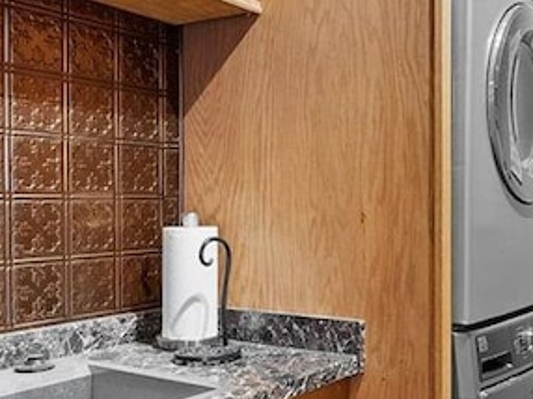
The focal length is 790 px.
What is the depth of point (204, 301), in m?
1.869
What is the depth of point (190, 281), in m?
1.873
